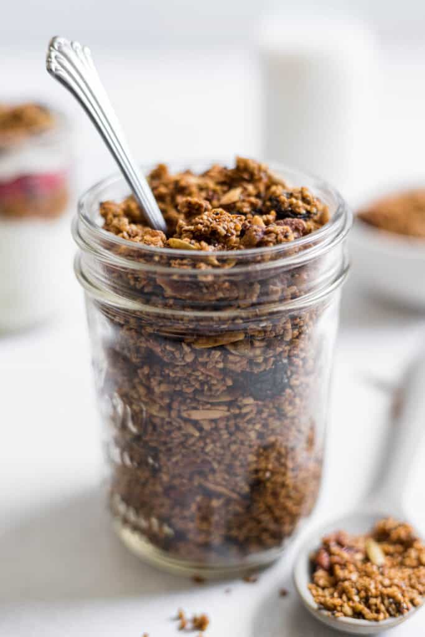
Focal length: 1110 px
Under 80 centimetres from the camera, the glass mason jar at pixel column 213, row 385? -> Yes.
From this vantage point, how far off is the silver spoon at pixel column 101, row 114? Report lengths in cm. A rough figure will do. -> Approx. 34 centimetres.
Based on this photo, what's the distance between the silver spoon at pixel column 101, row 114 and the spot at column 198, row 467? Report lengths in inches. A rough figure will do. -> Approx. 4 inches.
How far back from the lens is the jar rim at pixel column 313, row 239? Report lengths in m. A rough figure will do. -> Approx. 0.33 metres.
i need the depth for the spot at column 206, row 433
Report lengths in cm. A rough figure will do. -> Approx. 34 centimetres.
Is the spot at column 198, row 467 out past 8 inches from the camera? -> Yes.
